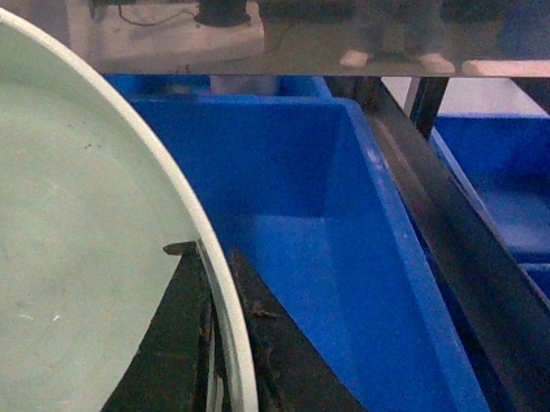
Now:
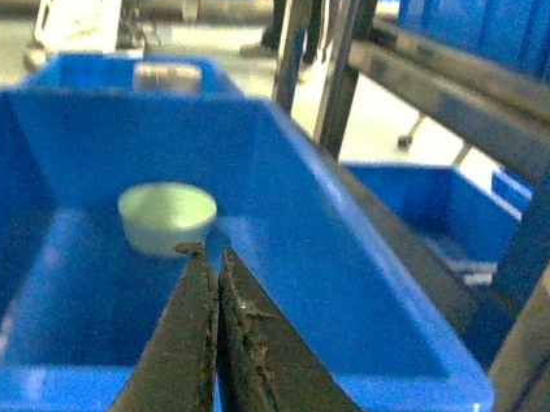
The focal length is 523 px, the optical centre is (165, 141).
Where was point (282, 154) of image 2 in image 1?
[360, 179]
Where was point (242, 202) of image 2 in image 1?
[319, 201]
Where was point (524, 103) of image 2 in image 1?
out of view
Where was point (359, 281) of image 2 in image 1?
[425, 388]
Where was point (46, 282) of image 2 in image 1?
hidden
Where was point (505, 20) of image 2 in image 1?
out of view
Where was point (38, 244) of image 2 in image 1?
hidden
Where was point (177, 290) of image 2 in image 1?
on the gripper
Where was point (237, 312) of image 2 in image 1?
on the gripper
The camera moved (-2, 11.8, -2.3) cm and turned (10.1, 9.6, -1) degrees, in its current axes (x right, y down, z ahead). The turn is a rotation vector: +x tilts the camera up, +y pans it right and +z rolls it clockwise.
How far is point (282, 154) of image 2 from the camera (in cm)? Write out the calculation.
Match in image 1: (360, 179)
Lens distortion: small
With the camera's turn undone = (360, 179) rotated by (-10.1, -9.6, 1) degrees = (268, 273)
Disparity in y = 273 - 154 = 119 px
Pixels from centre = 273 - 141 = 132 px
Depth = (focal length × move down - pixels from centre × move ahead) / disparity = (523 × 11.8 - 132 × (-2.3)) / 119 = (6171.4 - (-303.6)) / 119 = 6475 / 119 = 54.4 cm
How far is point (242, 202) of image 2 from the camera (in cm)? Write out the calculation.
Match in image 1: (319, 201)
Lens distortion: small
With the camera's turn undone = (319, 201) rotated by (-10.1, -9.6, 1) degrees = (229, 296)
Disparity in y = 296 - 202 = 94 px
Pixels from centre = 296 - 141 = 155 px
Depth = (focal length × move down - pixels from centre × move ahead) / disparity = (523 × 11.8 - 155 × (-2.3)) / 94 = (6171.4 - (-356.5)) / 94 = 6527.9 / 94 = 69.4 cm
